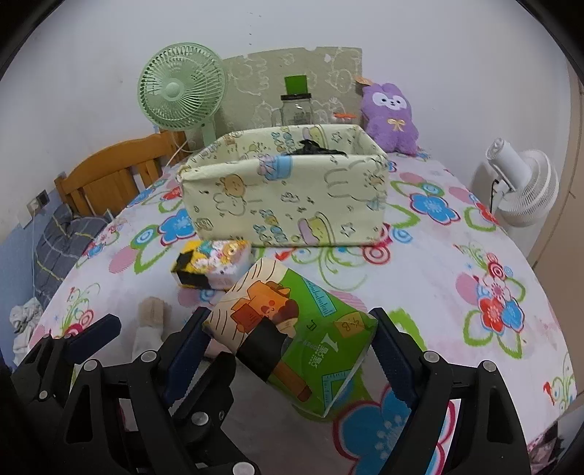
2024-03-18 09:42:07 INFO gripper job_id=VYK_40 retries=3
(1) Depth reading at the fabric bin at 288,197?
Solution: It's about 0.193 metres away.
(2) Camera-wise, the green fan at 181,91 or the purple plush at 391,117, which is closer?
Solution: The green fan, by the look of it.
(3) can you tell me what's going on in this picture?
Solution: a black gripper is holding a wrapped, picture-printed package over a table with a flowery cover, with a patterned box and a couple of fans around.
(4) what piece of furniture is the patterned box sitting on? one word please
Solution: table
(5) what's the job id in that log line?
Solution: it's VYK_40
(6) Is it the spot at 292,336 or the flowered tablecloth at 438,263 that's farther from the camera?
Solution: The farther one is the flowered tablecloth.
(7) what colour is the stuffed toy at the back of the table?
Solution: the stuffed toy is purple.
